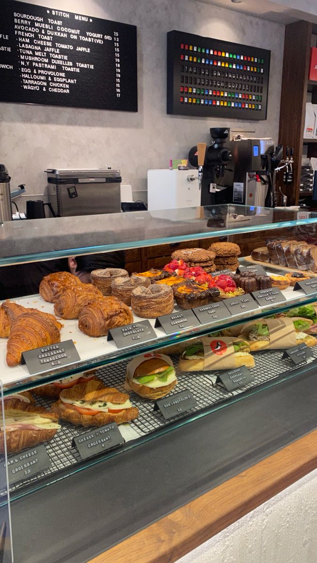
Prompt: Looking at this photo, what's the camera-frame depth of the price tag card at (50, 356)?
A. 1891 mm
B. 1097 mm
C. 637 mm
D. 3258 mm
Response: B.

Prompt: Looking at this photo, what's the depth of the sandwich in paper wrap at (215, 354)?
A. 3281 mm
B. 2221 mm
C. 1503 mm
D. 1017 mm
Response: C.

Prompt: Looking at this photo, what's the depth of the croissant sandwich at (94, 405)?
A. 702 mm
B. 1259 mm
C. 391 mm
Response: B.

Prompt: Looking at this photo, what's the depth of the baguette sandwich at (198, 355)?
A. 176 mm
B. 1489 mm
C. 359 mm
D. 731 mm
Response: B.

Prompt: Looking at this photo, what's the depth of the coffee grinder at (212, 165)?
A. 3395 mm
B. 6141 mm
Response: A.

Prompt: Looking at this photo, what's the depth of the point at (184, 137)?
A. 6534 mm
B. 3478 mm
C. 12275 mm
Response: B.

